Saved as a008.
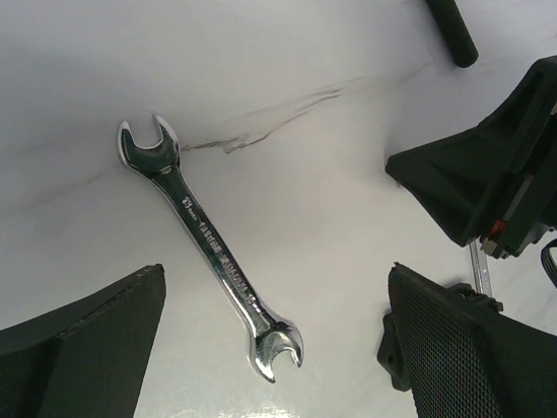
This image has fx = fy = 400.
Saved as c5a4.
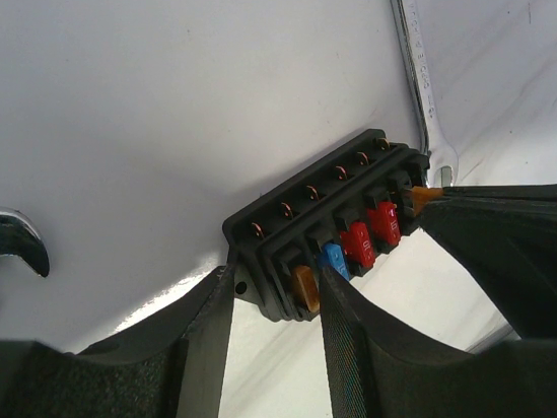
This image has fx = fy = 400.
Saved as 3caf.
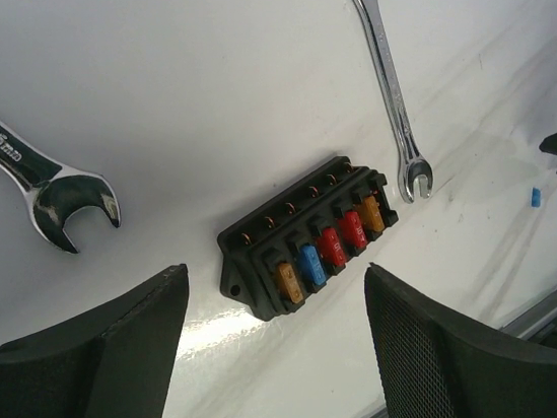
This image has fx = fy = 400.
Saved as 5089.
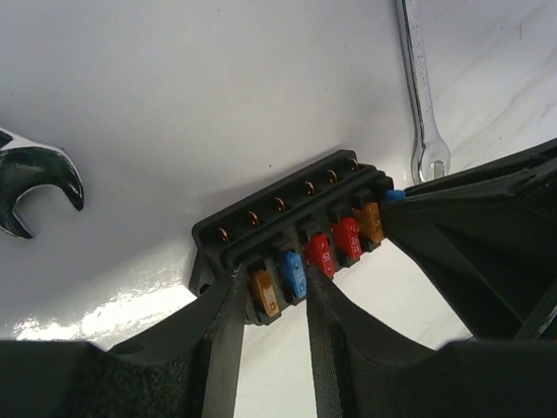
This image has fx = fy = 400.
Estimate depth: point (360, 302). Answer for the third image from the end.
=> 0.104 metres
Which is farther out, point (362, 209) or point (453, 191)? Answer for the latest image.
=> Point (362, 209)
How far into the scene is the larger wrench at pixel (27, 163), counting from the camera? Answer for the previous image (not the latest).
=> 0.142 metres
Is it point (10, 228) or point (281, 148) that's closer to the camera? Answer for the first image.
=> Point (10, 228)
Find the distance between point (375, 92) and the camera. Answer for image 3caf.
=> 0.259 metres
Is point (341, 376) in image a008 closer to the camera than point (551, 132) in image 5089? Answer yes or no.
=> Yes
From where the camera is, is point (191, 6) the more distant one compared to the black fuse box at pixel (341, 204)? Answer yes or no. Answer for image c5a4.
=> No
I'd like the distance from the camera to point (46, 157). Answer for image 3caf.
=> 0.146 metres
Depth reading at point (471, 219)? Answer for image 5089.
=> 0.145 metres
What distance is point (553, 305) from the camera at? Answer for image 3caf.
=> 0.462 metres
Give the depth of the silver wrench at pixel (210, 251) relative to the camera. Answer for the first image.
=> 0.202 metres
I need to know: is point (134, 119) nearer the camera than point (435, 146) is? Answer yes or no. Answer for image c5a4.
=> Yes
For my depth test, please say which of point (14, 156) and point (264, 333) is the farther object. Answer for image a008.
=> Point (264, 333)
